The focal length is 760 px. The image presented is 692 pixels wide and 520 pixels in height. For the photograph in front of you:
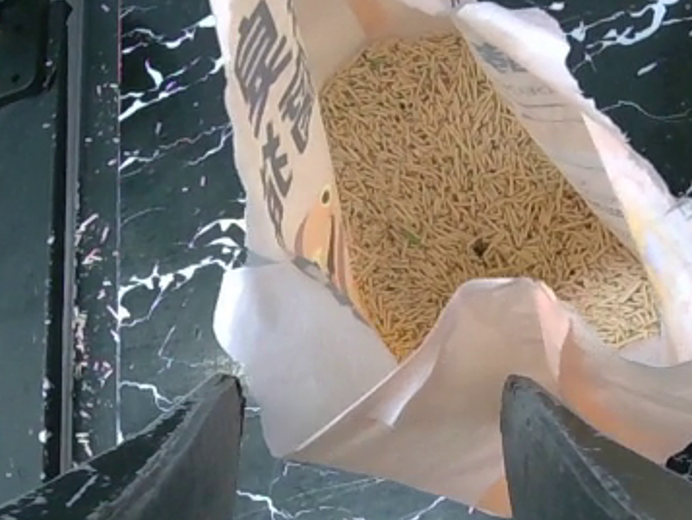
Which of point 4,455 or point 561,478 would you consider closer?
point 561,478

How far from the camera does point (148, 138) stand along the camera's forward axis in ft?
1.48

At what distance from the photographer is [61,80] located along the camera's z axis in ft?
1.60

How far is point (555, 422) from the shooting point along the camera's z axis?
11.3cm

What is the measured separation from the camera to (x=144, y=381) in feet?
1.29

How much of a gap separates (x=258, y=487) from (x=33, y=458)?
13.1 cm

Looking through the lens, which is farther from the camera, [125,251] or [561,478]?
[125,251]

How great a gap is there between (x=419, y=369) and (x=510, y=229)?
0.17 meters

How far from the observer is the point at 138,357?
0.40 m

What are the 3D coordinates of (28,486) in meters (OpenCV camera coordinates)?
(-0.164, 0.117, 0.393)

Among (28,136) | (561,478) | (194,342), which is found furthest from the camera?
(28,136)

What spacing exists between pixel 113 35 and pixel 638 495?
1.560ft

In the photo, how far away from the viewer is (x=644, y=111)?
35.1 centimetres

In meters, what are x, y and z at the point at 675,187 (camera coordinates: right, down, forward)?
(0.147, -0.032, 0.333)

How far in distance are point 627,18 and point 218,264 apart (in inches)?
9.45

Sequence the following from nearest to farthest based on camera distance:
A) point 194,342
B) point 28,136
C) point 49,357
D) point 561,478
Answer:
point 561,478 < point 194,342 < point 49,357 < point 28,136

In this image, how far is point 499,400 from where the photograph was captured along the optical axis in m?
0.16

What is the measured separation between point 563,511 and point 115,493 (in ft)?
0.19

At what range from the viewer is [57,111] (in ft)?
1.58

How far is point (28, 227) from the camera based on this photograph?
45.5 cm

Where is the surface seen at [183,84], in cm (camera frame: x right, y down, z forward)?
(-9.5, -10.2, 45.6)

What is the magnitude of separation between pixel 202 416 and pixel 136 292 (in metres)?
0.31

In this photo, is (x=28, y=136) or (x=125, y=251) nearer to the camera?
(x=125, y=251)
